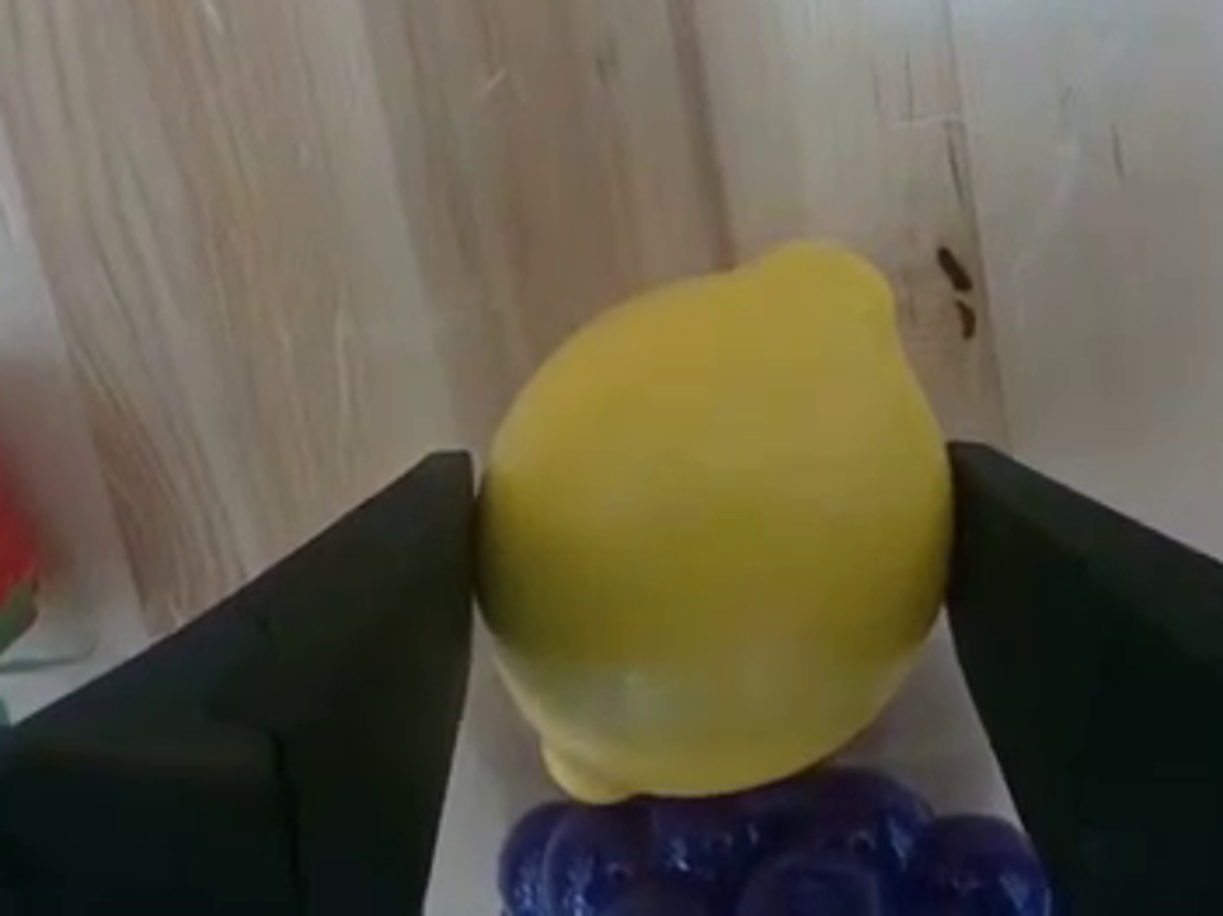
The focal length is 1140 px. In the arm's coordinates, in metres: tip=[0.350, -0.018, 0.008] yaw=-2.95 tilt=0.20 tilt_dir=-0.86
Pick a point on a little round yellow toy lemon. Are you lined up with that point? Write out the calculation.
Little round yellow toy lemon: at (716, 499)
Where the gripper would land: (711, 488)
Gap right in the image ~ 0.000 m
Gap up in the image ~ 0.006 m
Image right, in the arm's axes = (cos(yaw), sin(yaw)) = (cos(-2.95), sin(-2.95)) = (-0.982, -0.190)
Image up, in the arm's axes = (-sin(yaw), cos(yaw)) = (0.190, -0.982)
Move = gap right * image right + gap up * image up = 0.000 * (-0.982, -0.190) + 0.006 * (0.190, -0.982) = (0.001, -0.006) m
Goal = tip + move = (0.350, -0.018) + (0.001, -0.006) = (0.351, -0.024) m
Distance to move = sqrt(0.001**2 + (-0.006)**2) = 0.006 m
Lined up (within 0.02 m)? 0.006 < 0.02, so yes
